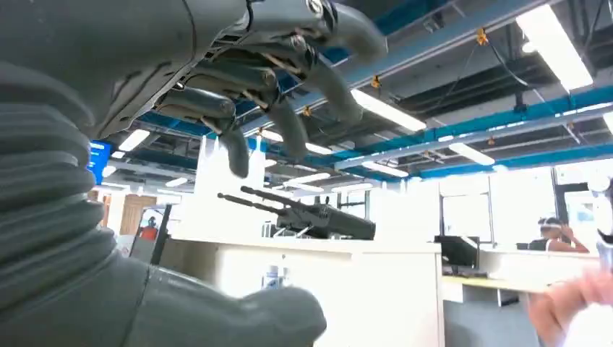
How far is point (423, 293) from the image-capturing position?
0.480 m

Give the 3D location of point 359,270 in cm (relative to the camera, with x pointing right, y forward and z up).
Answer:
(6.3, 43.2, -12.6)

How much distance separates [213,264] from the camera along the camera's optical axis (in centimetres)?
107.1

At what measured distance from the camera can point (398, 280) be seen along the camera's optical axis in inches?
18.20

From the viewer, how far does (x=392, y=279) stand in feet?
1.498

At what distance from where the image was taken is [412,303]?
1.535ft

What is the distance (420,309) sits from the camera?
0.473 m

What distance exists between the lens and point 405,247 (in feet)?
1.563

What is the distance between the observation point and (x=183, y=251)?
122.9cm

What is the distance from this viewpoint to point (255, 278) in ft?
2.808

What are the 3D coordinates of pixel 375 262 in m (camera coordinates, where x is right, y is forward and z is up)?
(0.088, 0.446, -0.120)
